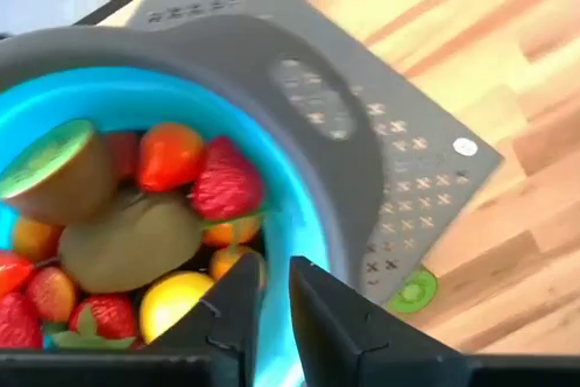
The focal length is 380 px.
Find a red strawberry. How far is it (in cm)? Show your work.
Position in the image: (227, 196)
Opposite edges: (196, 209), (248, 161)
Size in pixels = sqrt((248 - 196)^2 + (209 - 161)^2) = 71 px
Actual size ≈ 3.3 cm
Depth = focal length * actual size / size in pixels = 380 * 3.3 / 71 = 17.7 cm
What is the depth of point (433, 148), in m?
0.207
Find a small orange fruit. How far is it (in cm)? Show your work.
Position in the image: (238, 231)
Opposite edges: (204, 240), (260, 226)
Size in pixels = sqrt((260 - 204)^2 + (240 - 226)^2) = 58 px
Actual size ≈ 3.0 cm
Depth = focal length * actual size / size in pixels = 380 * 3.0 / 58 = 19.7 cm
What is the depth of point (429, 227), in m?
0.213
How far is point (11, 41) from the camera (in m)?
0.130
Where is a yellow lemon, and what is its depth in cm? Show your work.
Position in the image: (178, 290)
Opposite edges: (139, 326), (197, 272)
Size in pixels = sqrt((197 - 139)^2 + (326 - 272)^2) = 79 px
Actual size ≈ 3.7 cm
Depth = focal length * actual size / size in pixels = 380 * 3.7 / 79 = 17.8 cm
